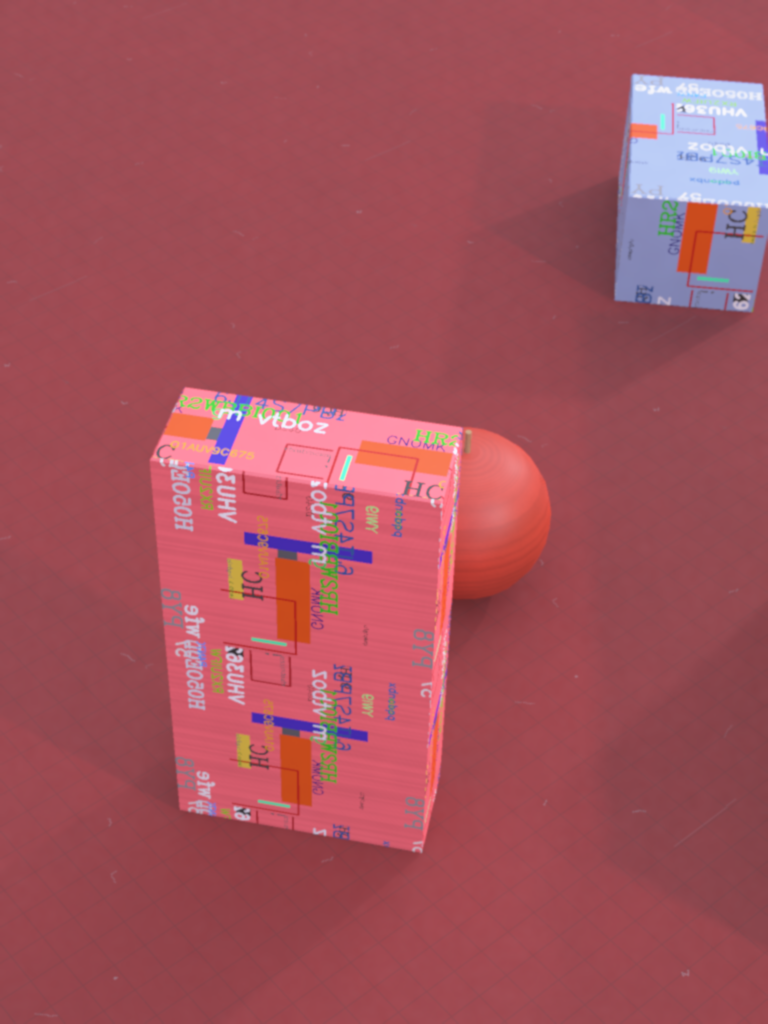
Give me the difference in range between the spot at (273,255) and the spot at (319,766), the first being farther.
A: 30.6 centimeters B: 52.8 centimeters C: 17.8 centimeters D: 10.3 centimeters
A: 30.6 centimeters
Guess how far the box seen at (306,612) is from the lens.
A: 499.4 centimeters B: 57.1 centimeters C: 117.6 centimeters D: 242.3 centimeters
B: 57.1 centimeters
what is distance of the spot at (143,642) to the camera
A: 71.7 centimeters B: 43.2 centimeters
A: 71.7 centimeters
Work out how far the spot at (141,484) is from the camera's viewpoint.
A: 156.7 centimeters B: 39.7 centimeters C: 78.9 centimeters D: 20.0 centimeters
C: 78.9 centimeters
